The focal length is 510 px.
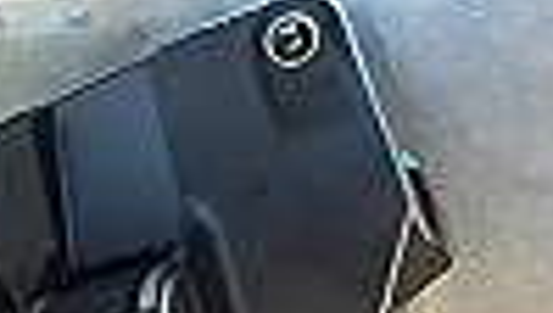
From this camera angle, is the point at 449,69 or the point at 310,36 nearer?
the point at 310,36

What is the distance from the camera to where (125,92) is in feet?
2.08

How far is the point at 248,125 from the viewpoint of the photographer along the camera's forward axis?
537 millimetres

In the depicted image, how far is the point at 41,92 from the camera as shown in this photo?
0.94 meters

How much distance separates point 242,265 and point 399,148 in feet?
0.63

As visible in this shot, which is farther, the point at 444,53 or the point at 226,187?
the point at 444,53

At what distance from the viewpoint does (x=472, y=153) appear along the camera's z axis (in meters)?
0.73

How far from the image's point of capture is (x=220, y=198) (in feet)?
1.77

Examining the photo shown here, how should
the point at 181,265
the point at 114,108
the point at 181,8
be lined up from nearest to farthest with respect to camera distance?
1. the point at 181,265
2. the point at 114,108
3. the point at 181,8

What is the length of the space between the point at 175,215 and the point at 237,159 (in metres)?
0.10

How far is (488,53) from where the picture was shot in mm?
715

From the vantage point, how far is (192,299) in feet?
1.64

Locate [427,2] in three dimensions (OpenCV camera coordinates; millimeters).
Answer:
(205, -214, 735)

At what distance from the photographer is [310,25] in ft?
1.69

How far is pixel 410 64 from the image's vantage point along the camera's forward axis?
0.74 meters

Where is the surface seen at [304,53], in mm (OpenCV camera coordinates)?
(27, -105, 518)

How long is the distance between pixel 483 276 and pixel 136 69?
1.752 feet

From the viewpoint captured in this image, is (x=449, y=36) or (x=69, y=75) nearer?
(x=449, y=36)

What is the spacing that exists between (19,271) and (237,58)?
401mm

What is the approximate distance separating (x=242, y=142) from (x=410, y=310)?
0.40m

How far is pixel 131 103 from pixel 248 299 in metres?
0.29

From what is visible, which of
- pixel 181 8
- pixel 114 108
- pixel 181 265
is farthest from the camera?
pixel 181 8

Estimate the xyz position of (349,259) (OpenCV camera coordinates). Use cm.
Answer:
(6.6, 9.7, 49.2)
